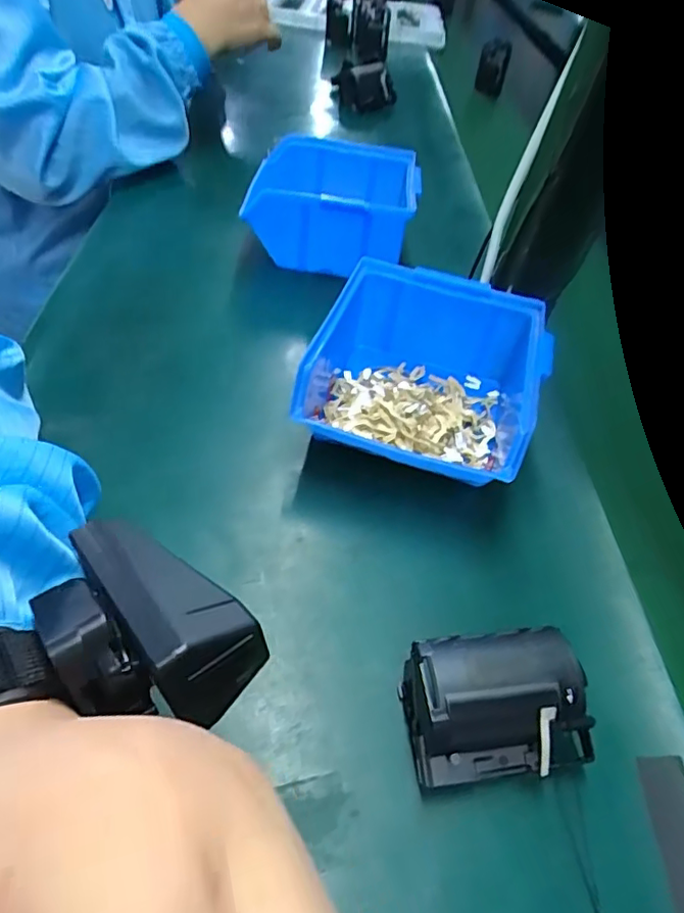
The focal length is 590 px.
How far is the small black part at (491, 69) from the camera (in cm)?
80.5
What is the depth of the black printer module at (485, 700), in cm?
23.6
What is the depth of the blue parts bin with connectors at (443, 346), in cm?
34.4
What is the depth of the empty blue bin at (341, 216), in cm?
47.8
